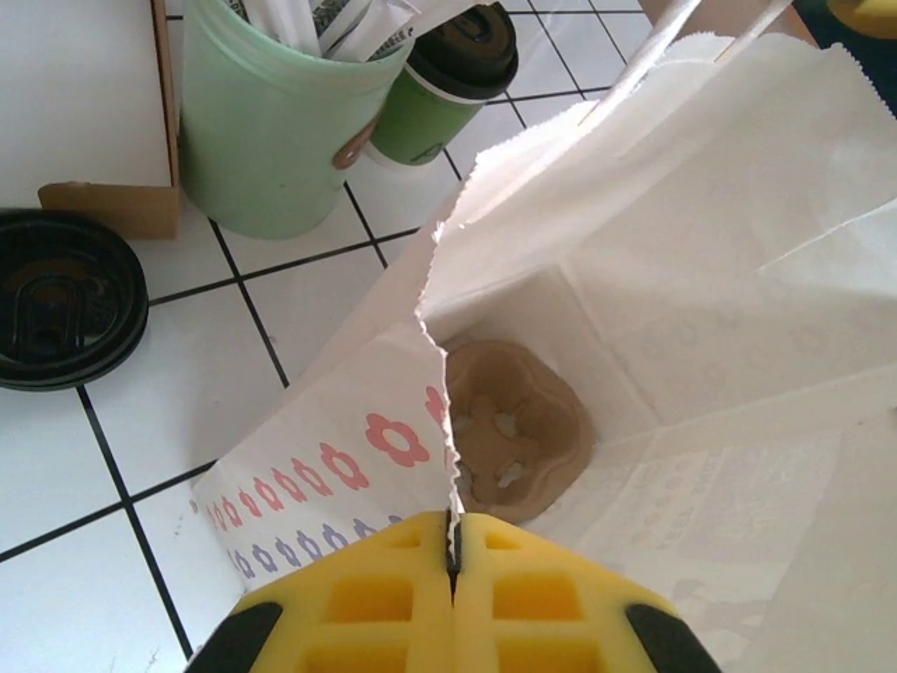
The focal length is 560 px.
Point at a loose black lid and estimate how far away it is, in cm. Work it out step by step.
Location: (63, 297)
Edges: (74, 213), (74, 386)
Span in the image = 386 − 213 = 173 px
Actual span ≈ 8.9 cm
Distance = focal length × actual span / span in the image = 560 × 8.9 / 173 = 28.8 cm
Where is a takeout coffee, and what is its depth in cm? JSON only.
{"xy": [446, 87], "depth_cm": 33.5}
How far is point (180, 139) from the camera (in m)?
0.323
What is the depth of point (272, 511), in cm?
19.7
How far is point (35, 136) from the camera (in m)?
0.293
